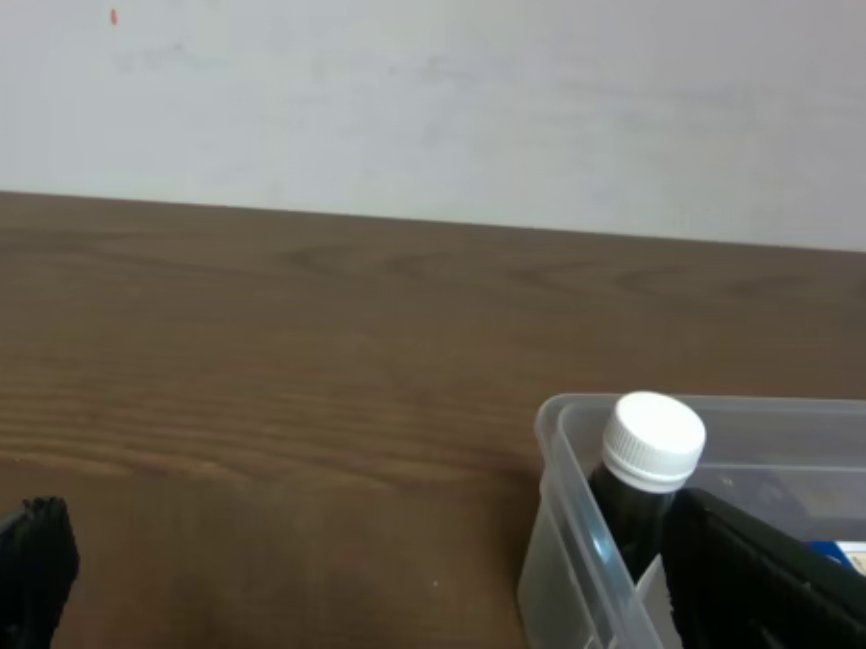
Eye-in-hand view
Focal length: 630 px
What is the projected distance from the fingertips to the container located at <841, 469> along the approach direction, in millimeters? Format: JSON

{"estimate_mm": 141}

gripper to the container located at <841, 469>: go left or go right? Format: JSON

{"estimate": "right"}

